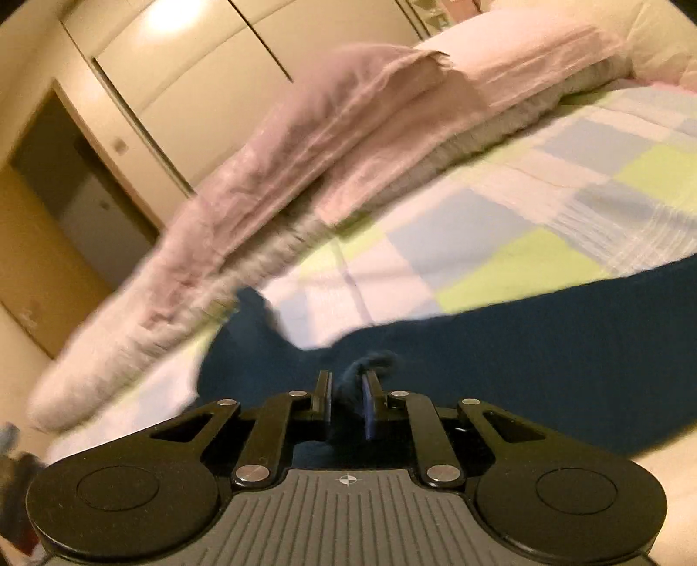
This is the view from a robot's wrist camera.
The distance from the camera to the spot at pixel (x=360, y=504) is 4.9 cm.
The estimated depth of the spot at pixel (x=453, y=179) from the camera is 42.8 cm.
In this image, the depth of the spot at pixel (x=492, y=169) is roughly 39.0 cm.
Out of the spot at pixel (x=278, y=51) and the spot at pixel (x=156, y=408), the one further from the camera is the spot at pixel (x=278, y=51).
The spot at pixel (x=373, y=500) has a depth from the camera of 5.0 cm.
